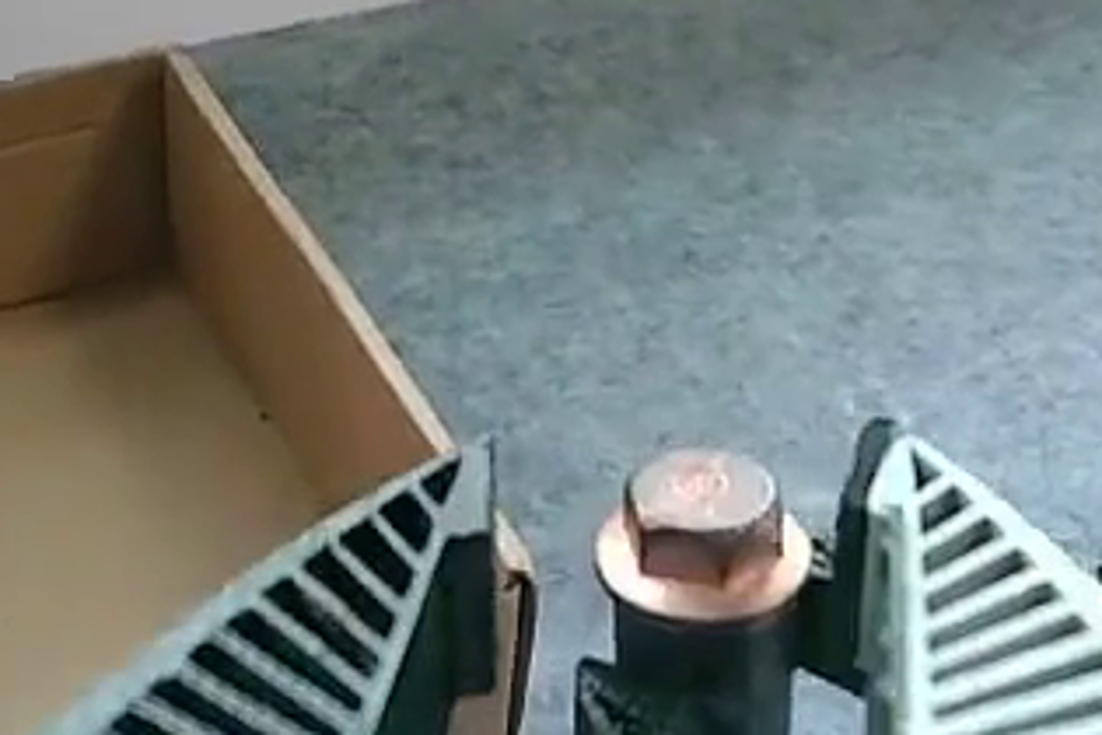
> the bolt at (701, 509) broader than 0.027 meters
no
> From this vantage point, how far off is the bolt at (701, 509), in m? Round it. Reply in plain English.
0.14 meters, roughly.
